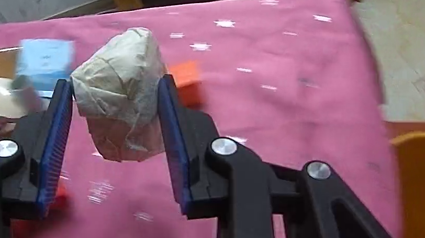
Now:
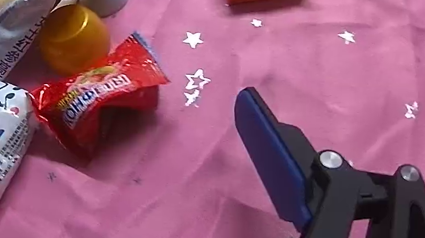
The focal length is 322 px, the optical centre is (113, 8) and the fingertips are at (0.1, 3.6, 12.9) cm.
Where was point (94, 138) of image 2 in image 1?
[25, 228]
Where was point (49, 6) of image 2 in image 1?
out of view
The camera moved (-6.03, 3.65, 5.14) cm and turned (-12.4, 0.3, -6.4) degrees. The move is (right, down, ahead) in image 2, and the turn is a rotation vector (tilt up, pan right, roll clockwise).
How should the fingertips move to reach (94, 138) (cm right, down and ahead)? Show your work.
In image 1: (25, 228)
Lens distortion: too large to triangulate
Estimated depth ≈ 13.6 cm
Right of the camera ≈ -0.8 cm
Down from the camera ≈ 5.8 cm
Offset = (right, down, depth) - fingertips = (-0.8, 5.8, 13.6) - (0.1, 3.6, 12.9) = (-0.9, 2.2, 0.7) cm
Between the fingers? no
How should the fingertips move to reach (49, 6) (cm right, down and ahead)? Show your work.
In image 1: out of view, so can't triangulate
Estimated depth ≈ 16.7 cm
Right of the camera = (x - centre x) · depth / focal length = (49 - 113) · 16.7 / 322 = -3.3 cm
Down from the camera = (y - centre y) · depth / focal length = (6 - 8) · 16.7 / 322 = -0.1 cm
Offset = (right, down, depth) - fingertips = (-3.3, -0.1, 16.7) - (0.1, 3.6, 12.9) = (-3.4, -3.7, 3.8) cm
Between the fingers? no
